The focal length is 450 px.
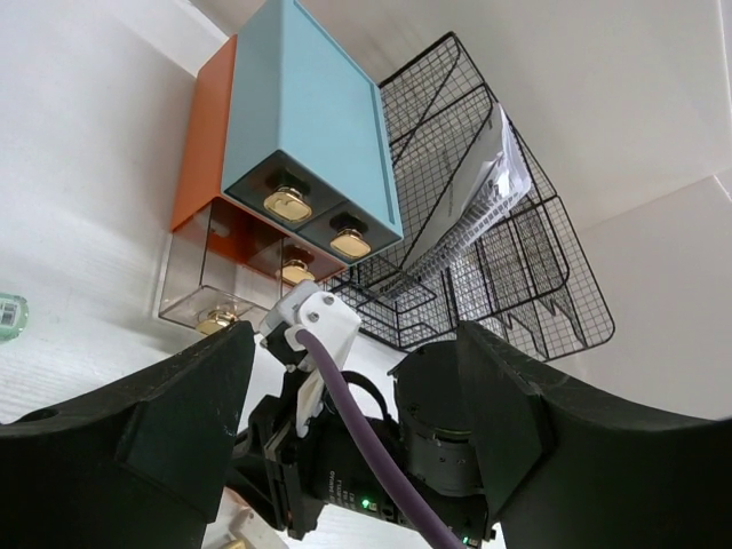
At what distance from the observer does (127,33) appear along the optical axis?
453mm

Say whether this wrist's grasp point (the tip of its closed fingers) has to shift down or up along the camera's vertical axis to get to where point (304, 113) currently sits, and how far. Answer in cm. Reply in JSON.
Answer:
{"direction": "up", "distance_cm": 15.7}

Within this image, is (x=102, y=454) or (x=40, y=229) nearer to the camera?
(x=102, y=454)

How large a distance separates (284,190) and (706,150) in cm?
89.0

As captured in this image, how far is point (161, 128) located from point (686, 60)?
0.776 metres

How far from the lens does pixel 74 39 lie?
39.8cm

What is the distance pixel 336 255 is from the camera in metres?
0.444

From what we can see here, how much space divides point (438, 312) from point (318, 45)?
0.480m

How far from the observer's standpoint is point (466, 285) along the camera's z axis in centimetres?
94.4

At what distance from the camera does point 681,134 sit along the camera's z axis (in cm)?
81.3

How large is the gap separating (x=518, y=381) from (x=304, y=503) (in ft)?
0.713

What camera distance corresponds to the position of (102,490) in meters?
0.066

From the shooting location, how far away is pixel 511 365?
0.100 metres

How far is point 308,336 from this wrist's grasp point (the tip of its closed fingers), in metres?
0.071

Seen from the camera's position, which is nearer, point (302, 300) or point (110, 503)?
point (110, 503)

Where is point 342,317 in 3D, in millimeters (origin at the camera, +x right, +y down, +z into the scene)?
(-15, 21, 259)

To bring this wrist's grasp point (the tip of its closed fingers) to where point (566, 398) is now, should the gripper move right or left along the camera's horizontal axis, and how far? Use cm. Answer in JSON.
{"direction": "right", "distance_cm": 4.1}

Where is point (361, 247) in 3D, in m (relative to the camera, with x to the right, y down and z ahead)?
(-0.007, -0.031, 0.421)

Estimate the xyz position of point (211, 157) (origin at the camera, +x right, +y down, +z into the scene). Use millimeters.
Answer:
(-139, -109, 392)

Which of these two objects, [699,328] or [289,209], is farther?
[699,328]

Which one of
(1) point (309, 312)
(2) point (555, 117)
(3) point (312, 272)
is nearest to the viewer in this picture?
(1) point (309, 312)

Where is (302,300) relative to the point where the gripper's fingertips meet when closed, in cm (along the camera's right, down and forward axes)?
(-3.2, -0.5, 10.3)

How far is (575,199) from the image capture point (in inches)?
36.73

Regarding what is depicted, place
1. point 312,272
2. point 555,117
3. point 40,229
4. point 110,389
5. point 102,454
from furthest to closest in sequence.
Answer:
point 555,117 > point 312,272 > point 40,229 > point 110,389 > point 102,454

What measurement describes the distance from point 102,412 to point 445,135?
2.032 ft

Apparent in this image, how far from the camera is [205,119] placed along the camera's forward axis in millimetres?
435

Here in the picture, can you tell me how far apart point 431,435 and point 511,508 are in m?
0.100
